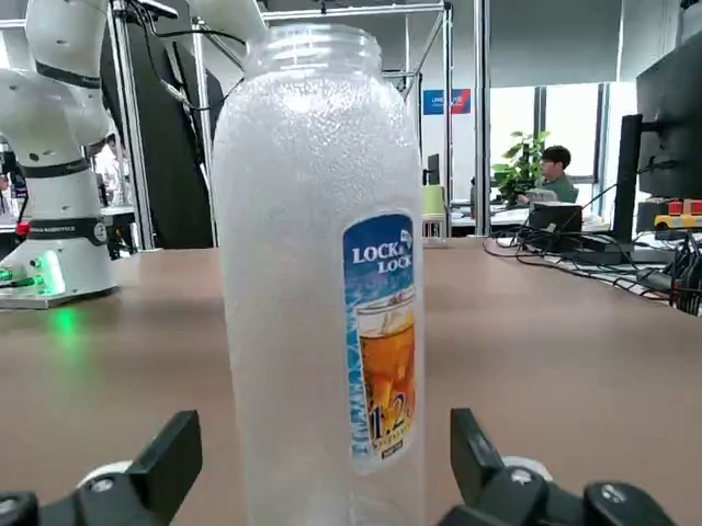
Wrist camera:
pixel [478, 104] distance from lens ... 1.336 m
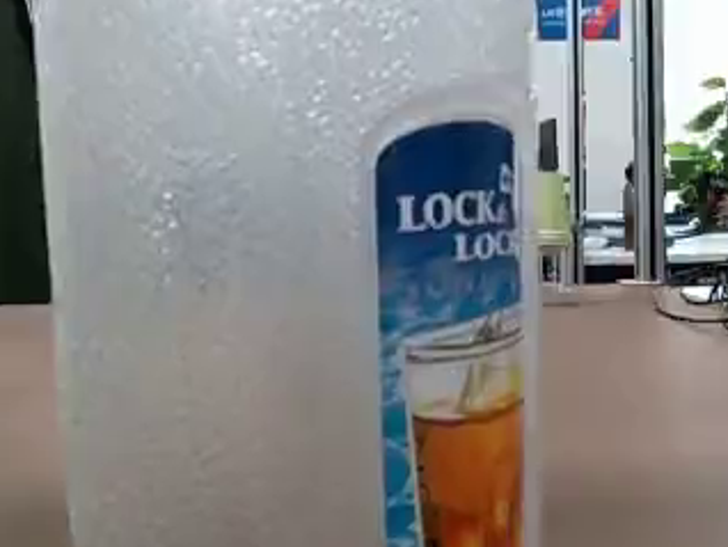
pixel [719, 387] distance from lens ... 0.703 m
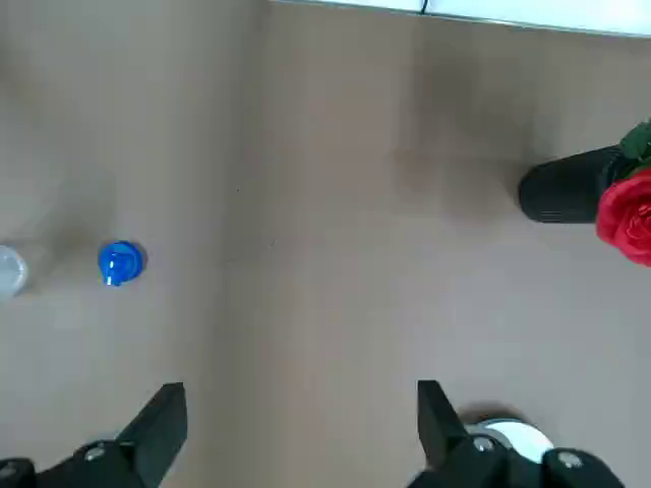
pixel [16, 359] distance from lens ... 0.633 m
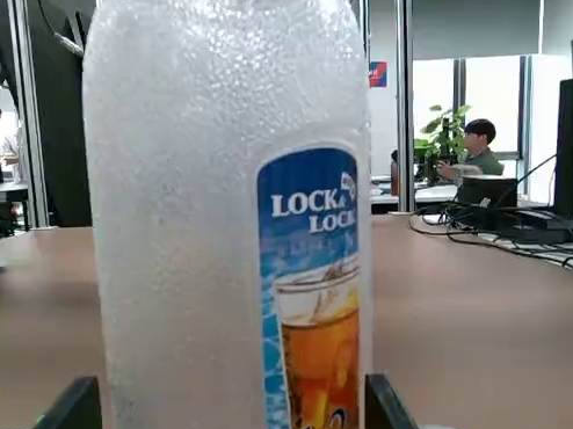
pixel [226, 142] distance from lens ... 0.106 m
